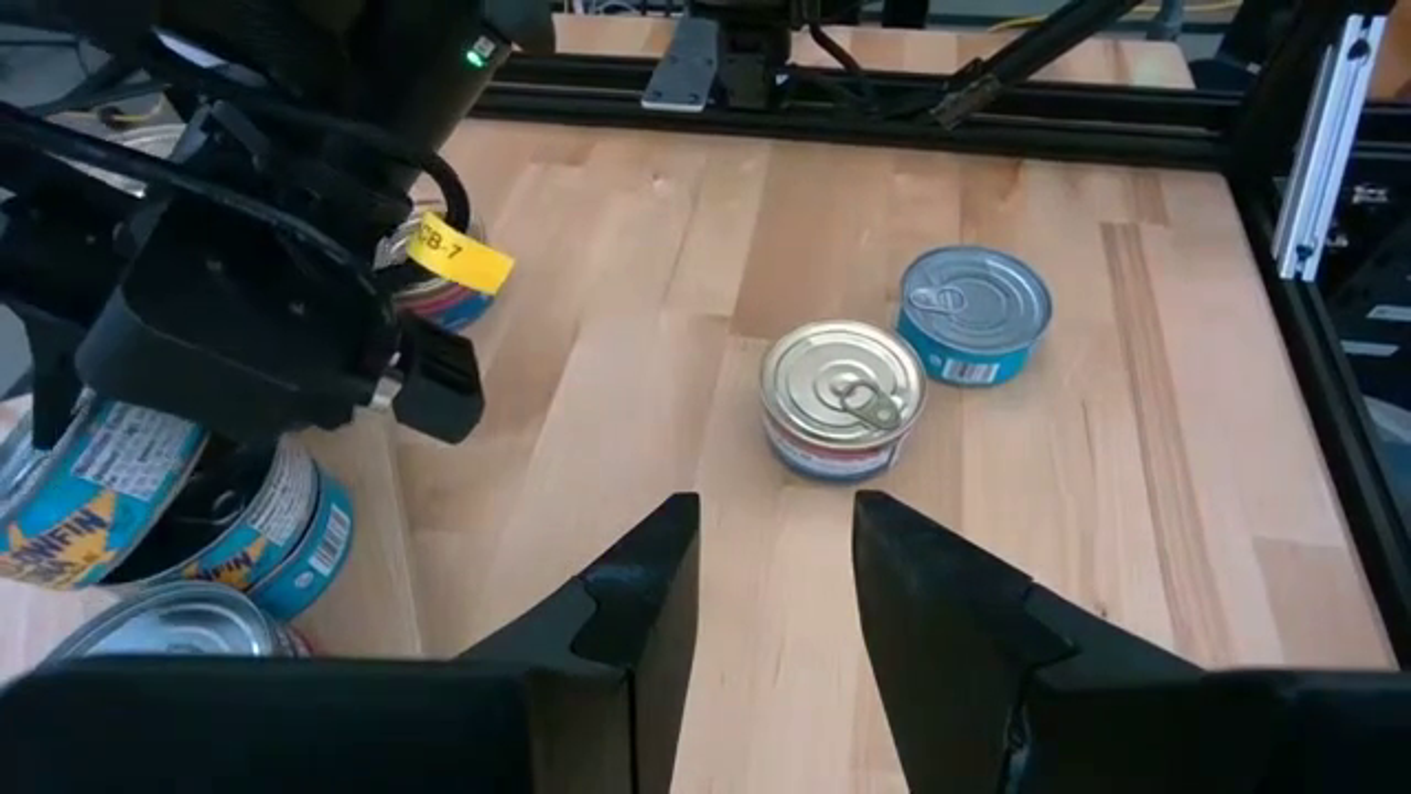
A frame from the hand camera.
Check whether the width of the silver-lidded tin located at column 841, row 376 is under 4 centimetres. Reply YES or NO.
NO
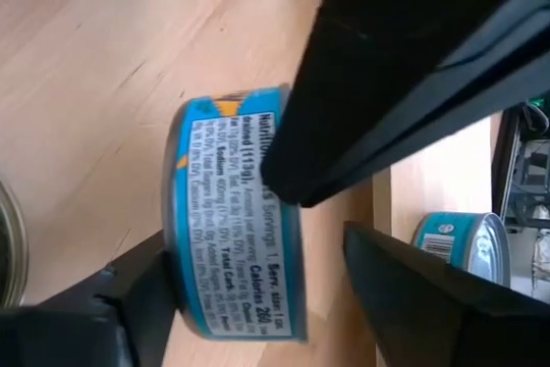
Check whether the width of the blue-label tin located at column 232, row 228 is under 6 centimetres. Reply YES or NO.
YES
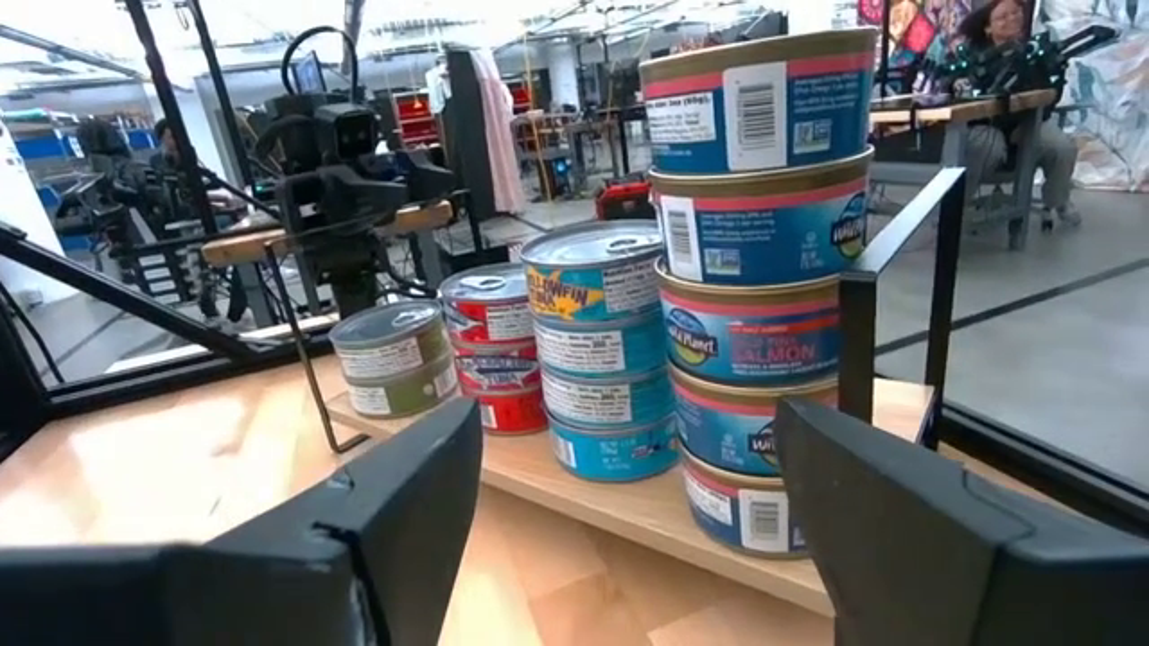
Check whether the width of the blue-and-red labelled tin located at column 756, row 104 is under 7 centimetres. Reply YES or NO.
YES
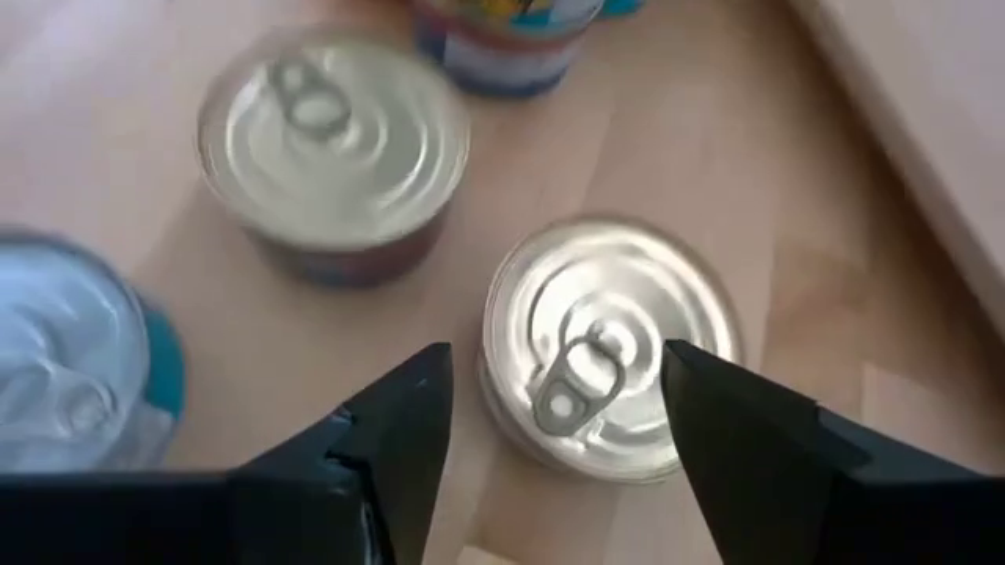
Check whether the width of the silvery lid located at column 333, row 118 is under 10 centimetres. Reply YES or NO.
YES
